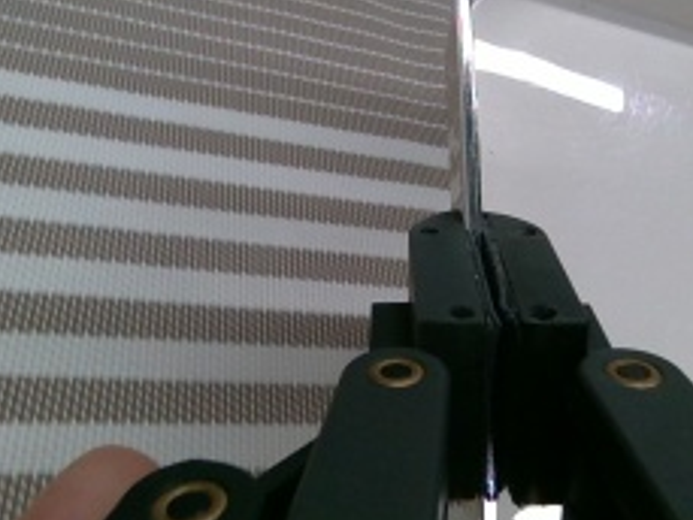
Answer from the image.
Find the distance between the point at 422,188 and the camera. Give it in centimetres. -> ~24.2cm
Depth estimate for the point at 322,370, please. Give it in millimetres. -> ~188mm
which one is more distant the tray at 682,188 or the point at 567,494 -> the tray at 682,188
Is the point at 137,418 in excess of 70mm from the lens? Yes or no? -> yes
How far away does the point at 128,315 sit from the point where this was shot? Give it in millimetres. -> ~180mm
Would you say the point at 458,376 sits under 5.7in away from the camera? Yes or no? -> yes
